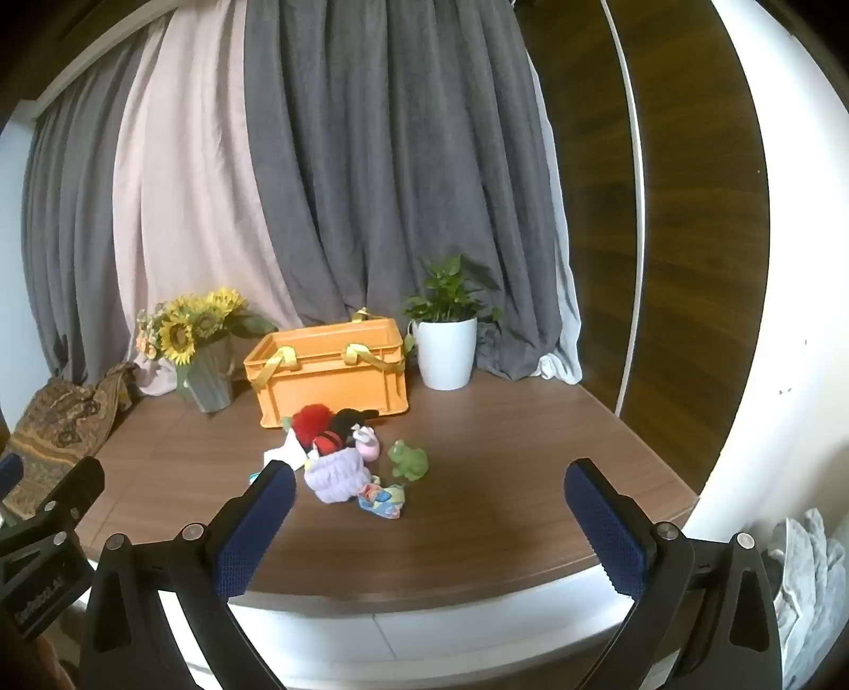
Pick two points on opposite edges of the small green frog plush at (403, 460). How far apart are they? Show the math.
Actual size: about 6.0 cm
Endpoints: (388, 453), (427, 471)
Size in the image = sqrt((427 - 388)^2 + (471 - 453)^2) = 43 px
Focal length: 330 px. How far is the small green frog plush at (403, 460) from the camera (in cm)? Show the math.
Distance from the camera = focal length * actual size / size in the image = 330 * 6.0 / 43 = 46.0 cm
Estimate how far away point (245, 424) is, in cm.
57.8
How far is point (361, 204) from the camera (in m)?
0.675
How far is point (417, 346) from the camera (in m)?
0.674
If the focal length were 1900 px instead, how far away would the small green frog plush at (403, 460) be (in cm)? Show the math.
Distance from the camera = focal length * actual size / size in the image = 1900 * 6.0 / 43 = 265.1 cm
